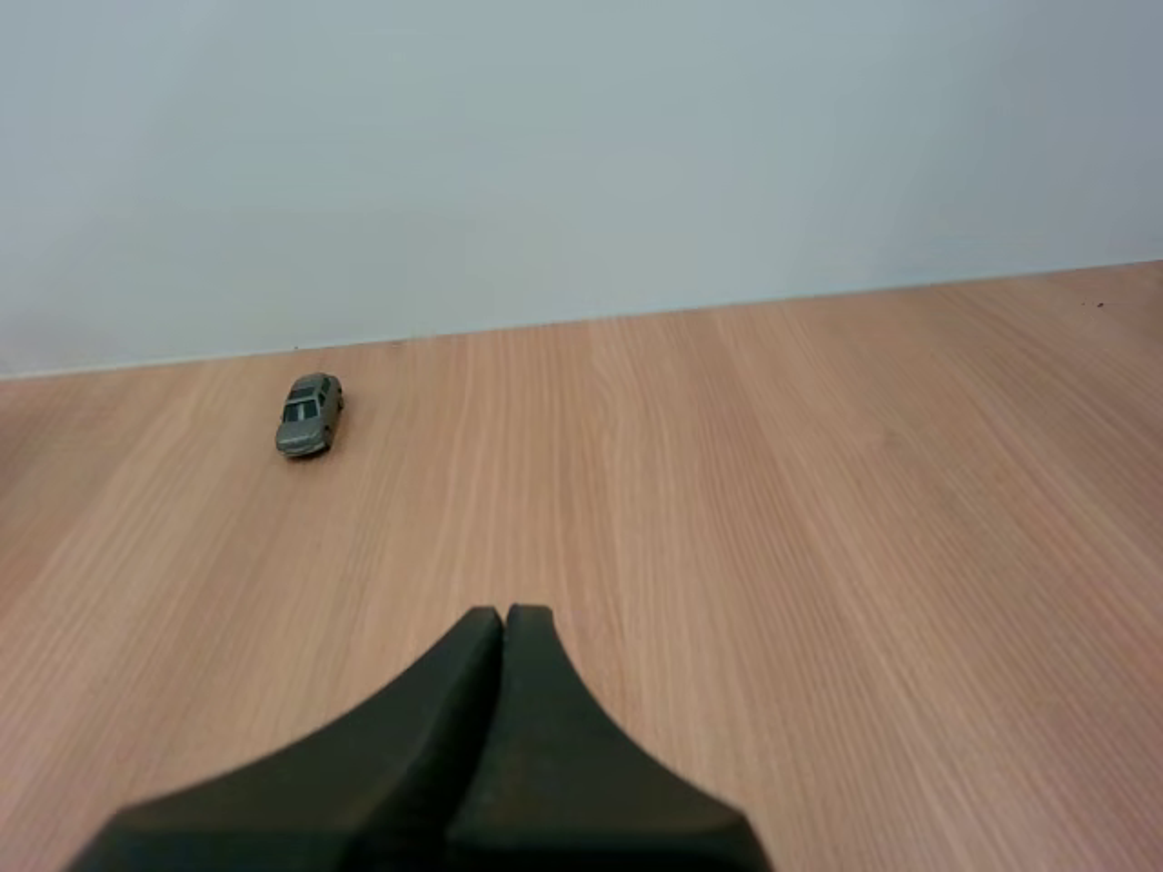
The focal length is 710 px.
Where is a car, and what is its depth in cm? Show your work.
Pixel: (313, 407)
Endpoints: (285, 408), (337, 423)
Apparent span = sqrt((337 - 285)^2 + (423 - 408)^2) = 54 px
Real span ≈ 2.9 cm
Distance = focal length * real span / apparent span = 710 * 2.9 / 54 = 38.1 cm
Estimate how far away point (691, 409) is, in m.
0.387
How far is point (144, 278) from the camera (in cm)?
45.2
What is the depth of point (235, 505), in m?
0.353
